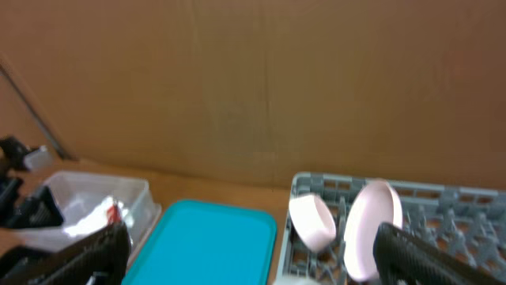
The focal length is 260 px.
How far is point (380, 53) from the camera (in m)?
0.461
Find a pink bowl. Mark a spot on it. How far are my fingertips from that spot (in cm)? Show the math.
Where the fingertips would meet: at (250, 235), depth ≈ 9.5 cm
Pink bowl: at (311, 220), depth ≈ 50.0 cm
Ahead = object depth - fingertip depth = 50.0 - 9.5 = 40.5 cm
Right of the fingertips ≈ 12.0 cm
Down from the fingertips ≈ 12.0 cm
Total distance = √(ahead² + right² + down²) = √(40.5² + 12.0² + 12.0²) = 43.9 cm
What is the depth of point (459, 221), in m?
0.565
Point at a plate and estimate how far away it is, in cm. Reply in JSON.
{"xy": [371, 226], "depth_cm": 49.9}
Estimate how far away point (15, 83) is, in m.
0.803
